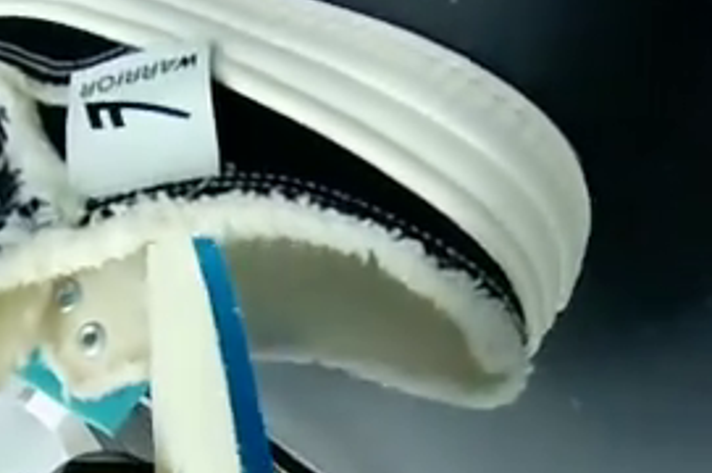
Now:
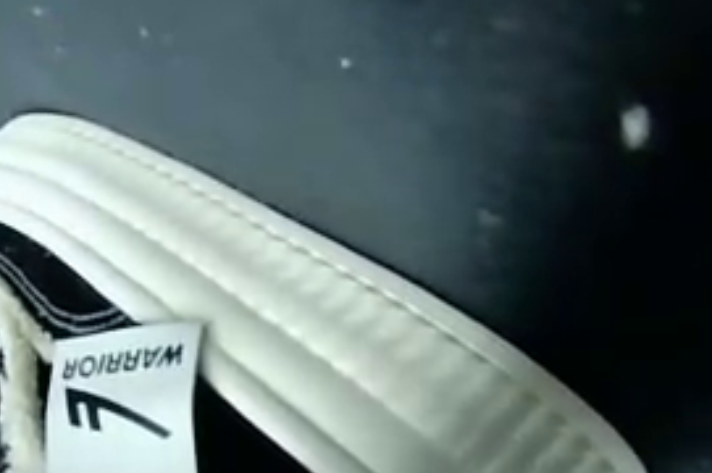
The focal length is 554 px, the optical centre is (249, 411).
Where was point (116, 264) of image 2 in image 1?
[135, 21]
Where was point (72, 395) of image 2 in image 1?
[92, 107]
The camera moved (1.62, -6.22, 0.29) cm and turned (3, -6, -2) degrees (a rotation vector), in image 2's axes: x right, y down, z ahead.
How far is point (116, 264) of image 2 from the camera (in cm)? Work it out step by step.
Match in image 1: (135, 21)
Lens distortion: too large to triangulate
Estimated depth ~ 11.9 cm
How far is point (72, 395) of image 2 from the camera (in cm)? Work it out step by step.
Match in image 1: (92, 107)
Lens distortion: too large to triangulate
Estimated depth ~ 11.6 cm
